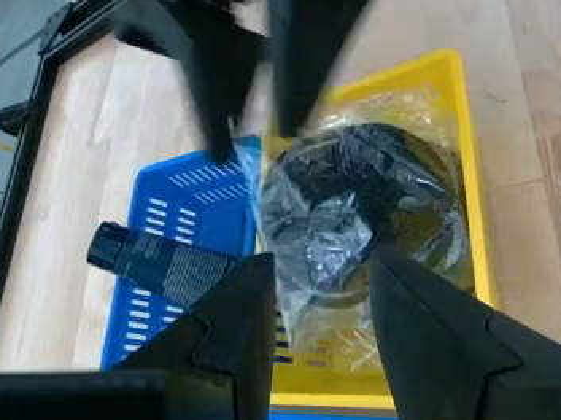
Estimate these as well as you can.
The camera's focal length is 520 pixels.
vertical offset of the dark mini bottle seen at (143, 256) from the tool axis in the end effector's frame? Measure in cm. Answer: 9.7 cm down
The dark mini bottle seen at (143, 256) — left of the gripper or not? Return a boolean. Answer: True
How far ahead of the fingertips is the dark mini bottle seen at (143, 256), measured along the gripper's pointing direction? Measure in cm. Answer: Approx. 17.7 cm
